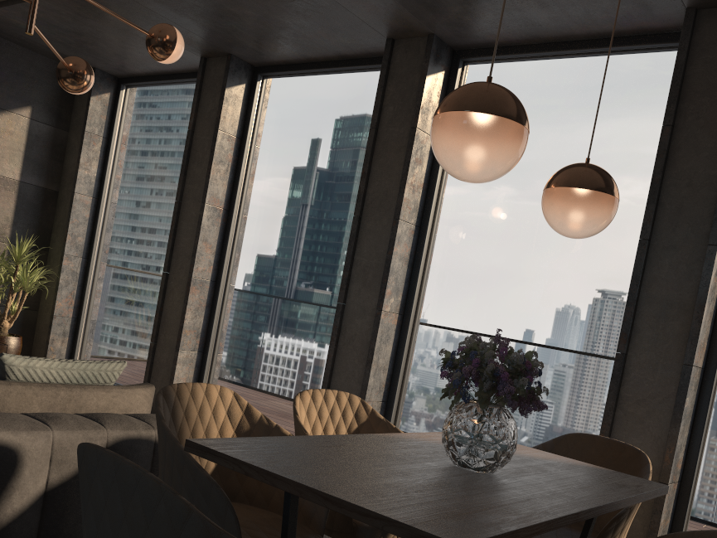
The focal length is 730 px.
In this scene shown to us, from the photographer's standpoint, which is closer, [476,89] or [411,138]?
[476,89]

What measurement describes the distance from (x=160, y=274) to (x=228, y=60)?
196 centimetres

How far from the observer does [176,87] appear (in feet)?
22.7

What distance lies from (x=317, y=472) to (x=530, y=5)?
3.40 meters

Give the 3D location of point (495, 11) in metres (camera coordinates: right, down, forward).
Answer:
(0.79, -1.47, 4.40)

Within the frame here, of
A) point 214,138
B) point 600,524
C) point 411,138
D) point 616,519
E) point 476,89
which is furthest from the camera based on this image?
point 214,138

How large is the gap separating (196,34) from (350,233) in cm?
206

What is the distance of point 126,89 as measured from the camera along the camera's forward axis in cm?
738

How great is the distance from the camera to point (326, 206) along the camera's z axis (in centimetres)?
559

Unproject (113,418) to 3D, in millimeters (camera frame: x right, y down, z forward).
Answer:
(-911, 554, 2679)

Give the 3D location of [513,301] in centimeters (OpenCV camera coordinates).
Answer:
(96, 20, 455)

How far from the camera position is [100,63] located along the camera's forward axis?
7040mm

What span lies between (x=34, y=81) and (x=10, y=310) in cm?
218

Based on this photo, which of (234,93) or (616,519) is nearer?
(616,519)

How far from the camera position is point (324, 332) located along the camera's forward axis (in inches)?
213

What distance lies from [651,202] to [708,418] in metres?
1.16

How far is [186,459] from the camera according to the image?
1914mm

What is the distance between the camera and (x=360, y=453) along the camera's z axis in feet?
6.47

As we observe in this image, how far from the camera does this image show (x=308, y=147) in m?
5.79

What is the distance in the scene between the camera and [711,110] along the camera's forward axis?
380cm

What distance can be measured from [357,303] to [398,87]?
57.5 inches

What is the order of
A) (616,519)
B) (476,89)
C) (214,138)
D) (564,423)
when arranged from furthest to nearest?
1. (214,138)
2. (564,423)
3. (616,519)
4. (476,89)

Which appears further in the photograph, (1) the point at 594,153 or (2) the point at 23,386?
(1) the point at 594,153
